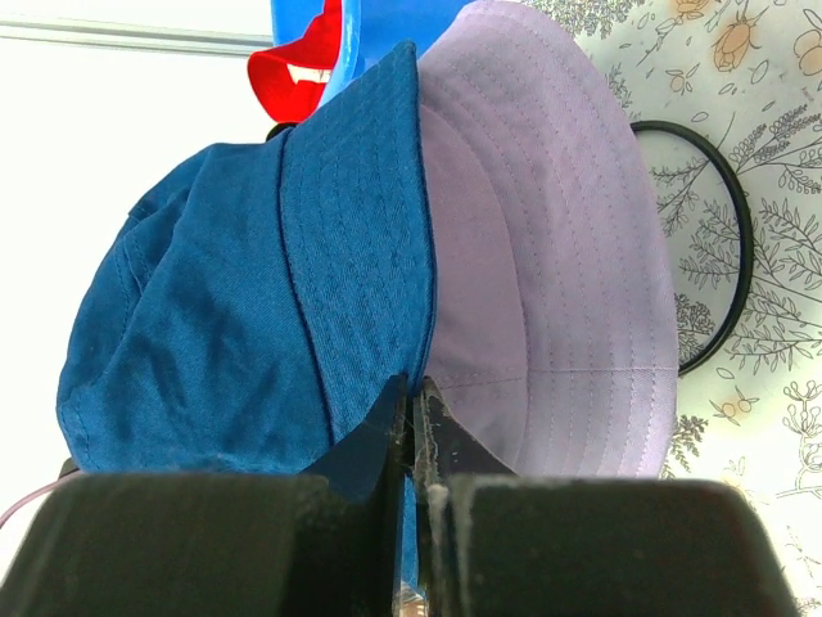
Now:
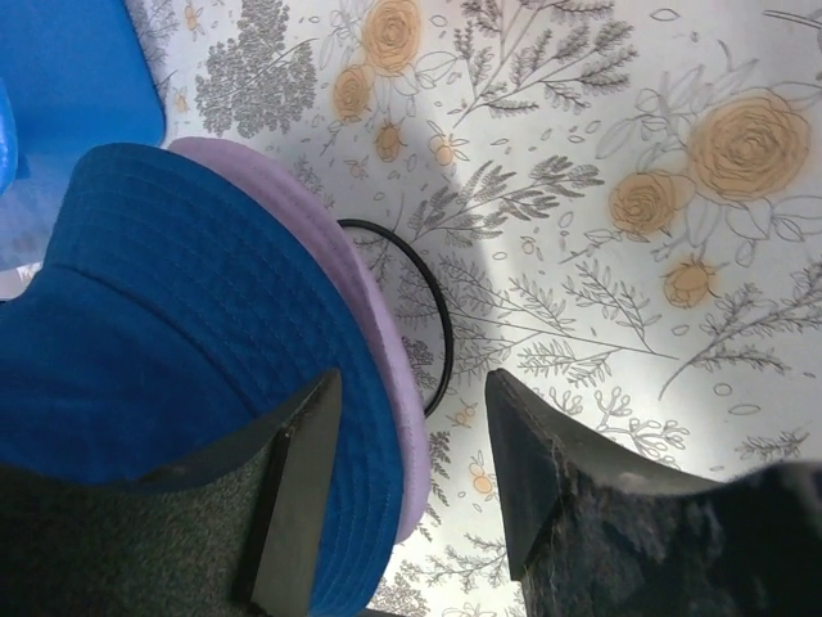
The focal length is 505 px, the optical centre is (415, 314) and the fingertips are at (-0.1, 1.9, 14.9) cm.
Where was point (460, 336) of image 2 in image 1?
[761, 309]
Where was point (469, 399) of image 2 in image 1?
[748, 390]
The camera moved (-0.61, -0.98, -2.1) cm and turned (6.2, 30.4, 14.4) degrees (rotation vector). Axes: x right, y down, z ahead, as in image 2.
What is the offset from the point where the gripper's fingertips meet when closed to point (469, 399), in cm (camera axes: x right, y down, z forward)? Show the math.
Same point in image 1: (748, 390)
Lens distortion: small, but the point shifts too little to triangulate reliably
Estimated depth ≈ 29.4 cm
Right of the camera = (x − centre x) × depth ÷ focal length = (469 − 415) × 29.4 ÷ 505 = 3.1 cm
Down from the camera = (y − centre y) × depth ÷ focal length = (399 − 314) × 29.4 ÷ 505 = 4.9 cm
Offset = (right, down, depth) − fingertips = (3.1, 4.9, 29.4) − (-0.1, 1.9, 14.9) = (3.2, 3.0, 14.5) cm
Would closing now pinch that exact spot? no
